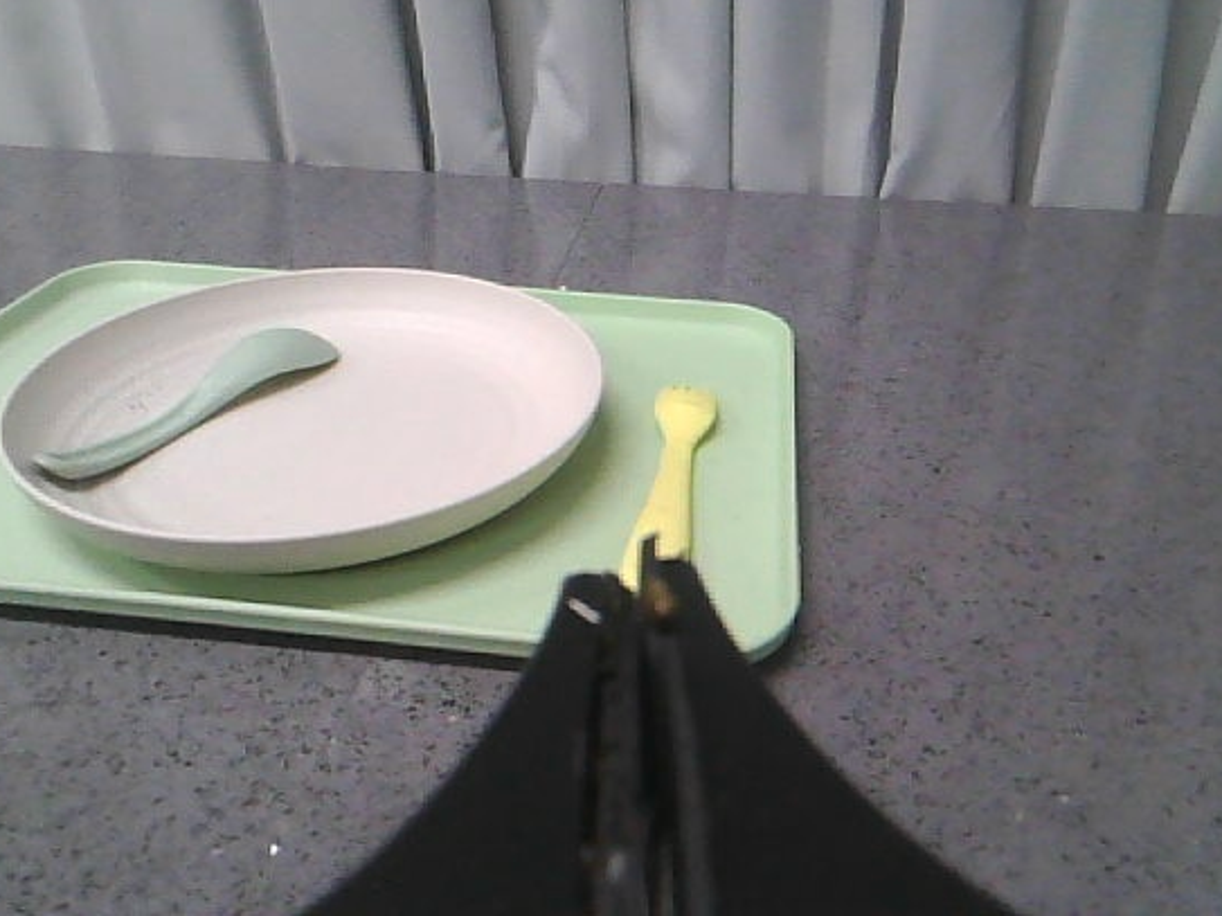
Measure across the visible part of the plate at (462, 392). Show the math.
Physical size ≈ 21.1 cm
Opposite edges: (2, 454), (599, 388)
Apparent size = √((599 - 2)² + (454 - 388)²) = 601 px
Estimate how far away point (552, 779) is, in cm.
7.5
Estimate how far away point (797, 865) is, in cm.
6.5
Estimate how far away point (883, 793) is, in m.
0.293
